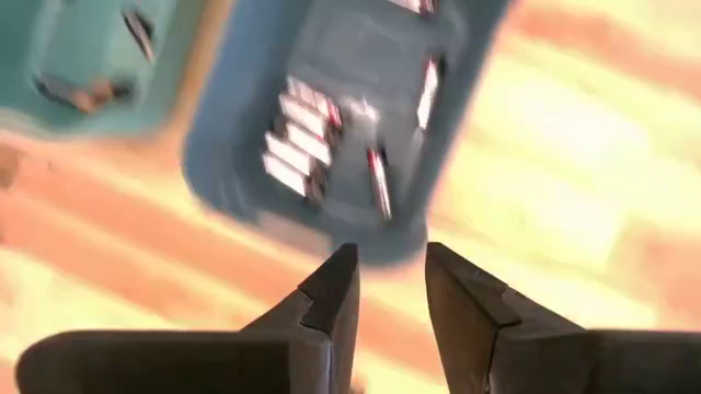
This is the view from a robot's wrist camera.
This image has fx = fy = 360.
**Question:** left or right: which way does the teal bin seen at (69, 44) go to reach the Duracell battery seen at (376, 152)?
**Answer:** Right.

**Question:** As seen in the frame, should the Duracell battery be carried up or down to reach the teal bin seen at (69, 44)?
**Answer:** Up.

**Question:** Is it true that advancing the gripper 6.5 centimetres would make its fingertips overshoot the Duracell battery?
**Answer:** No.

